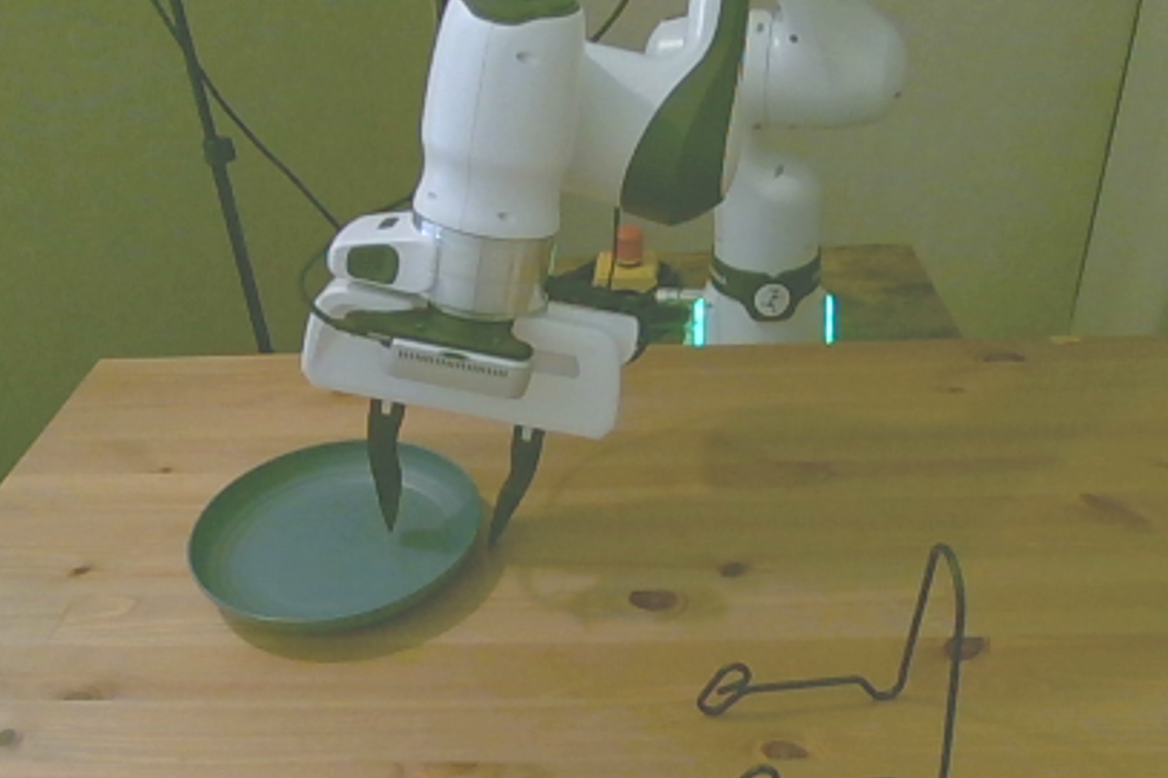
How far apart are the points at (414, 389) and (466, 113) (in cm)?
18.0
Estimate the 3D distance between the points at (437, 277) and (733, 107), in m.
0.207
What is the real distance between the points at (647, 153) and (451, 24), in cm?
13.7
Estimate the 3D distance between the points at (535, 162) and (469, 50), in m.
0.068
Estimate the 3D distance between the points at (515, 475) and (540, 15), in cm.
28.6
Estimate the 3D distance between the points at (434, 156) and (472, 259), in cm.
6.0
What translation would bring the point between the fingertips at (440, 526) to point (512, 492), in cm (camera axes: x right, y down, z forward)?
5.1, -2.5, -2.7
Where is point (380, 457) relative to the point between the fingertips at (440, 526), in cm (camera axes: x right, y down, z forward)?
-3.5, -4.8, -3.3
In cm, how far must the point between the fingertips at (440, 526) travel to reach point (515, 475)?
7.3
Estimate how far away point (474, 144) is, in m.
0.602
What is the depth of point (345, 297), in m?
0.664
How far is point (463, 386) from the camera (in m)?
0.694
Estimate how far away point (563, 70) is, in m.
0.601
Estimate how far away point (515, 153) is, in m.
0.606
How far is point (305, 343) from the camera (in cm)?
68.4
